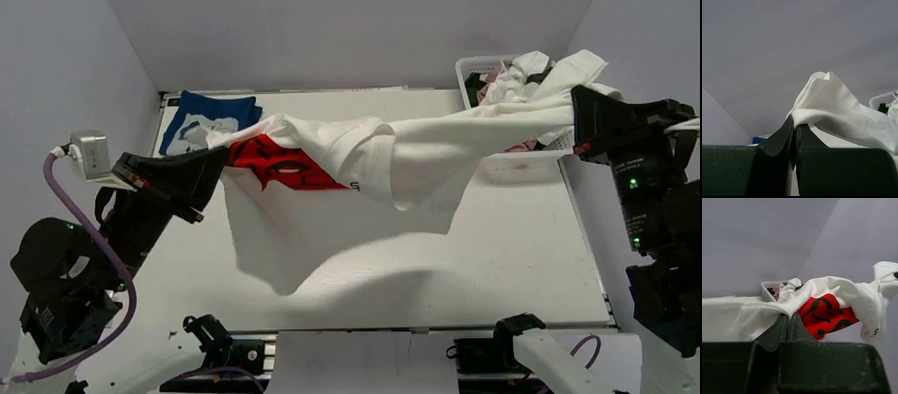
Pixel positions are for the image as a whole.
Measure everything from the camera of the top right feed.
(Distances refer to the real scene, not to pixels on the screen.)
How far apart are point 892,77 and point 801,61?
42.1 cm

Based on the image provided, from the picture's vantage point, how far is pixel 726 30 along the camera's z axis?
733 millimetres

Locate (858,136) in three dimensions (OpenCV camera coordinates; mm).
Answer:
(54, 35, 144)

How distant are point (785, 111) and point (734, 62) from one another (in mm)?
394

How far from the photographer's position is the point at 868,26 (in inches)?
23.72

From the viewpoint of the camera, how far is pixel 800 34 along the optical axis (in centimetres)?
67.5

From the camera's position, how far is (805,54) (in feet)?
2.387

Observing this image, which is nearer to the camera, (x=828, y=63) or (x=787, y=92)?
(x=828, y=63)

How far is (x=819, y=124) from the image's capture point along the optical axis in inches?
5.34

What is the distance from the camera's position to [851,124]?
144 millimetres

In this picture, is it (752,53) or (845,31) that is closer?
(845,31)

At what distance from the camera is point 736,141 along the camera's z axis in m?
1.107

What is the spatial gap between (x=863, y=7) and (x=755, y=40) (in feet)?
1.535

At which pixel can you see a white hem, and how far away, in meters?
[837, 110], 0.155 meters

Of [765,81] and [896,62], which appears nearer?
[896,62]

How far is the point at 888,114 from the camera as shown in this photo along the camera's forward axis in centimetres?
63.9

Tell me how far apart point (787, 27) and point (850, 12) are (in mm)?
251

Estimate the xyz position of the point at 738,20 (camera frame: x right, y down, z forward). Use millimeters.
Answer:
(-261, -333, 691)
